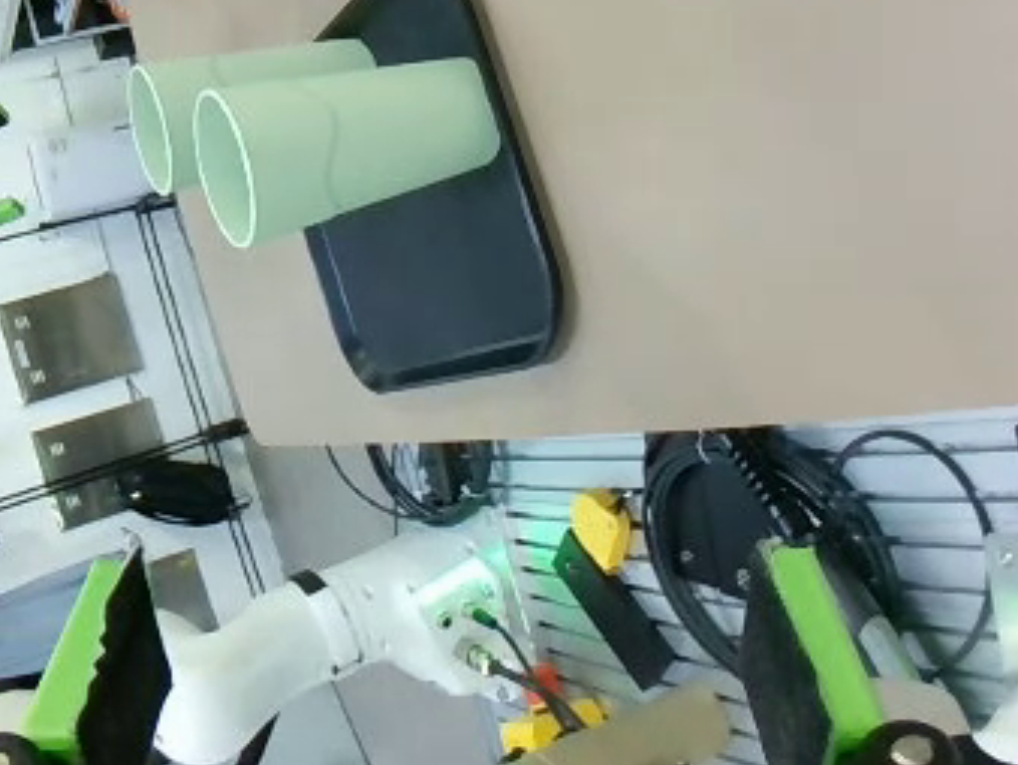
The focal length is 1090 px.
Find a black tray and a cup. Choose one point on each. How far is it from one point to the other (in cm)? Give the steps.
Black tray: pixel (441, 275), depth ≈ 73.1 cm
Cup: pixel (293, 155), depth ≈ 54.6 cm
Difference across the image ≈ 9.8 cm
Depth difference = 73.1 - 54.6 = 18.5 cm
Distance = √(difference across the image² + depth difference²) = √(9.8² + 18.5²) = 20.9 cm
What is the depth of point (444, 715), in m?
3.61
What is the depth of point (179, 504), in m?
4.20
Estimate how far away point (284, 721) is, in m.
4.37
